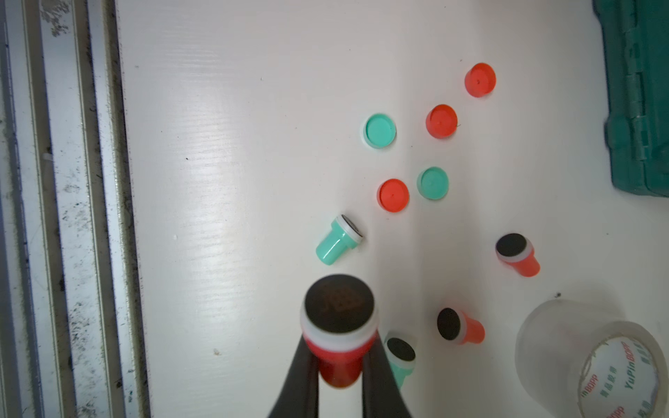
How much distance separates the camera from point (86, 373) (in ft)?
0.551

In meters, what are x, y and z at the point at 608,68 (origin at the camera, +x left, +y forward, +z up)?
(-0.262, 0.228, 0.124)

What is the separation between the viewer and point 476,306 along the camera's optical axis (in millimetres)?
214

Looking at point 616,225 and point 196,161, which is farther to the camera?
point 616,225

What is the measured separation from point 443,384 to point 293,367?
20.4cm

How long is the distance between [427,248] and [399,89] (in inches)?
5.20

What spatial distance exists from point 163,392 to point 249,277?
100 millimetres

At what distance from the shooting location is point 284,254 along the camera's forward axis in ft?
0.622

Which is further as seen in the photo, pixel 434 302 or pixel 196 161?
pixel 434 302

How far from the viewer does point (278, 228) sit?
18.9 cm

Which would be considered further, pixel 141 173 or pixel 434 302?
pixel 434 302

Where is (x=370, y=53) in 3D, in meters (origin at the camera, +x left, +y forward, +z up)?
(-0.026, 0.200, 0.121)

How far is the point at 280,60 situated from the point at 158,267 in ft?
0.582

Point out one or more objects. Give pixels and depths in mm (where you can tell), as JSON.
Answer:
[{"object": "red cap", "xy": [392, 196], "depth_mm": 202}, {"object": "white table", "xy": [216, 182], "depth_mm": 182}, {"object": "tape roll", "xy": [594, 362]}, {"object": "green cap", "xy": [432, 183], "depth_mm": 206}, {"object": "fallen green stamp", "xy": [338, 241], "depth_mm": 176}]

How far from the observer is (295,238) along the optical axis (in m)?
0.191

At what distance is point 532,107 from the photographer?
0.224m

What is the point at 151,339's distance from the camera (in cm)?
17.6

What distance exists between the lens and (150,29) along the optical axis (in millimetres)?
176
